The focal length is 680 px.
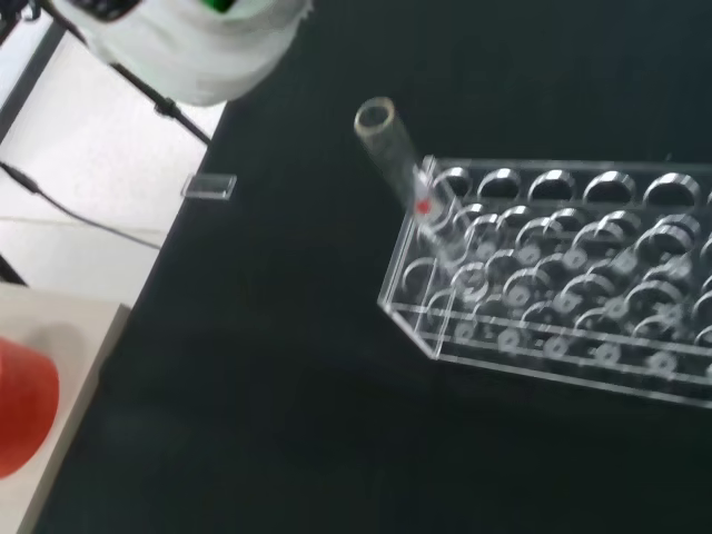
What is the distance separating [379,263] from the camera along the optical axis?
0.410 m

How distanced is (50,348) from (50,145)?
1.692 m

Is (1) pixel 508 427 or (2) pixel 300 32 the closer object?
(1) pixel 508 427

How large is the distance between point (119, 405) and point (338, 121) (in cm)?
24.1

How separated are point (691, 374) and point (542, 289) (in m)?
0.081

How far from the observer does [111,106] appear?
194.9cm

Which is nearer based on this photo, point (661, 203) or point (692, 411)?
point (692, 411)

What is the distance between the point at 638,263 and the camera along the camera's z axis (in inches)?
13.37

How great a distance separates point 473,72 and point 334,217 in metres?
0.133

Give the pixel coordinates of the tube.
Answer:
[406,184]

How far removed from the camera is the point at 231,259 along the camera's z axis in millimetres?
461

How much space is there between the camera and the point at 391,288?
313 mm

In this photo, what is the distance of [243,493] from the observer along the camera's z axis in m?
0.377

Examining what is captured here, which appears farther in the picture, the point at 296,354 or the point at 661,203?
the point at 296,354

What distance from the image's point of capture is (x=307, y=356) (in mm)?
400

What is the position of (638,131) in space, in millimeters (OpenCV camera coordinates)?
(154, -76, 380)

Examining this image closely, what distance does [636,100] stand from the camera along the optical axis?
39.0cm

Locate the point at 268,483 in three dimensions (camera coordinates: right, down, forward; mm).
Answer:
(-50, 118, 373)

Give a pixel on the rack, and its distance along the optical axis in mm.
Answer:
(555, 284), 354 mm
